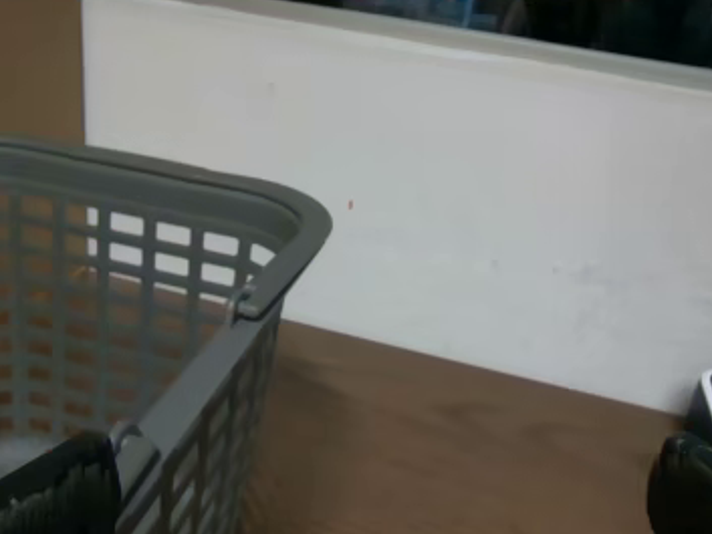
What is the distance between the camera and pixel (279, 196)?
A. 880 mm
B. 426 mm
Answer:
B. 426 mm
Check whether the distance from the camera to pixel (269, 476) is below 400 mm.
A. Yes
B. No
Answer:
B. No
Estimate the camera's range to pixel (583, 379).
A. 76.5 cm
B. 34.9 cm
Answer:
A. 76.5 cm
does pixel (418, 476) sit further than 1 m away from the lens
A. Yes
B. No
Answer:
B. No
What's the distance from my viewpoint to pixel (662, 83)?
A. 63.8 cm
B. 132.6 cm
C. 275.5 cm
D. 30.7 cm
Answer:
A. 63.8 cm
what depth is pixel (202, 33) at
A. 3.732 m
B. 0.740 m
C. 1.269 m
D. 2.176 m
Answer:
B. 0.740 m
